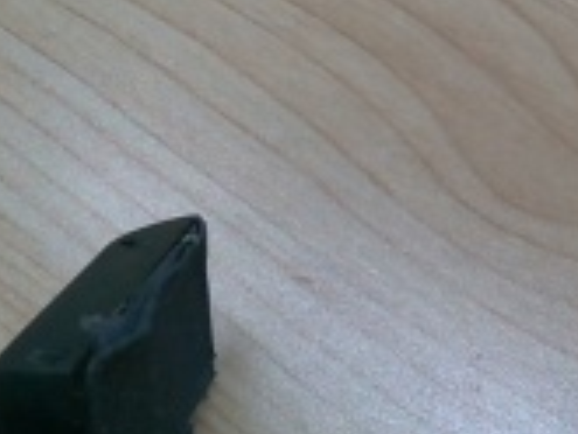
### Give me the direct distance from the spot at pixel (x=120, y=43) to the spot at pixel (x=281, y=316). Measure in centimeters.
From the spot at pixel (x=120, y=43) to the spot at pixel (x=281, y=316) it is 6.1 cm.

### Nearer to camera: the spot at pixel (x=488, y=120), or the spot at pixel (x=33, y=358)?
Weighing the spot at pixel (x=488, y=120) against the spot at pixel (x=33, y=358) for camera distance, the nearer is the spot at pixel (x=33, y=358).

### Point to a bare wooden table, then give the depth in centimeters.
(x=453, y=29), 13.6 cm

